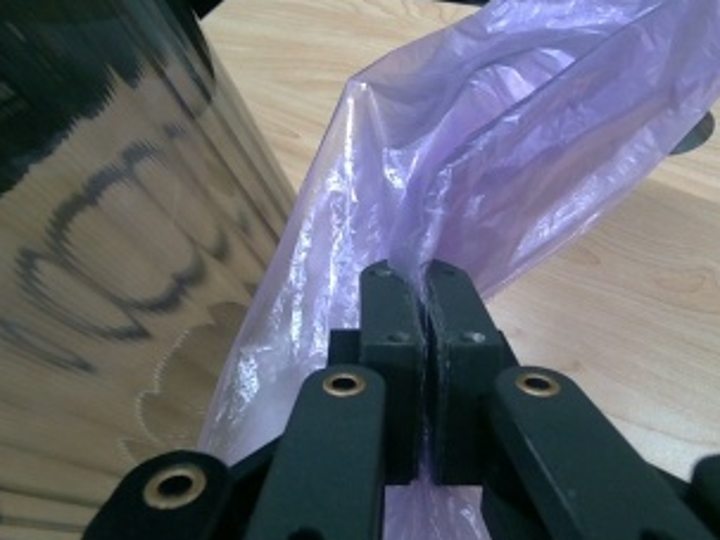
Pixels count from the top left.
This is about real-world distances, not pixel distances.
The Euclidean distance from the point at (438, 534) to the point at (554, 438) measures 4.5 cm.
How much farther the point at (580, 298) is than the point at (692, 98) from the camera: 11.6 cm.
Going straight from the point at (559, 155) to the point at (638, 17) covers 6.3 cm.
The direct distance between the point at (580, 298) and the point at (692, 98) works out to 13.4 cm.
Comparing the point at (438, 534) and the point at (559, 155), the smaller distance from the camera belongs to the point at (438, 534).
Along the camera's viewing axis, the point at (554, 438) is 6.0 cm out.
Between the point at (638, 17) and the point at (431, 443), the object deeper in the scene is the point at (638, 17).
